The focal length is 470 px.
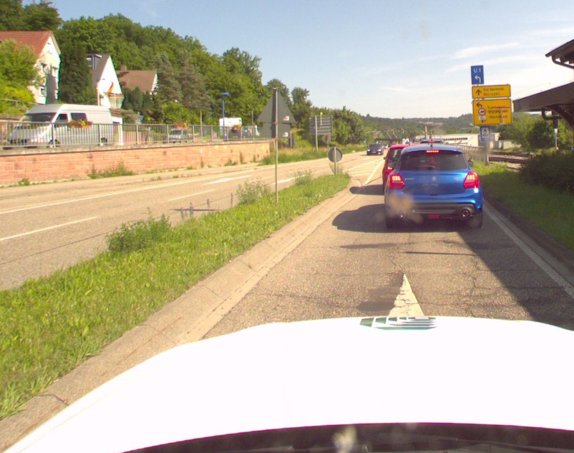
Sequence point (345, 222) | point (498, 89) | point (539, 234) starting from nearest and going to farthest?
point (539, 234) → point (345, 222) → point (498, 89)

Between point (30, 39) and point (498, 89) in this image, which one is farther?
point (30, 39)

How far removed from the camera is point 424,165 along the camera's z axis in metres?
8.44

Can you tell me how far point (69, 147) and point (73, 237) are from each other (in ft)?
57.4

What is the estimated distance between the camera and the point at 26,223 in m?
11.2

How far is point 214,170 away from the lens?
27.1m

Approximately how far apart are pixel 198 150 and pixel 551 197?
23.1m

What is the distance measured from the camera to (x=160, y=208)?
41.0 ft

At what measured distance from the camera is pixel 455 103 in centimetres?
2008

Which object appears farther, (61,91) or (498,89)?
(61,91)

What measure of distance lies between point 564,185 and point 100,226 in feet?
34.2

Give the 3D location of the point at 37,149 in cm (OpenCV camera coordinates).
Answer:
(-1076, -365, 2367)

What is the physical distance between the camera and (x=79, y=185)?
62.7 feet

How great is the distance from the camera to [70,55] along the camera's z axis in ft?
195

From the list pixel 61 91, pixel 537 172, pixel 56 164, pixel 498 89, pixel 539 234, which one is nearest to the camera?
pixel 539 234

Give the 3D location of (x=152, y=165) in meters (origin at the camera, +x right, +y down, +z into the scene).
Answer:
(-6.53, -3.27, 25.92)

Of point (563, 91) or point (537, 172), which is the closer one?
point (563, 91)

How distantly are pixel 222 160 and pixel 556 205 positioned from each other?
85.6 ft

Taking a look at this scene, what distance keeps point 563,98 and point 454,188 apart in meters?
6.42

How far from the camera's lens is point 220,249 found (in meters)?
6.44

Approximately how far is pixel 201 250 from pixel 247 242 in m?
0.66

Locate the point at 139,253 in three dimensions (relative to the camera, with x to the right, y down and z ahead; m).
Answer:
(-1.71, 0.28, 6.47)

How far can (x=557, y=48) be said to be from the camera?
1252 centimetres
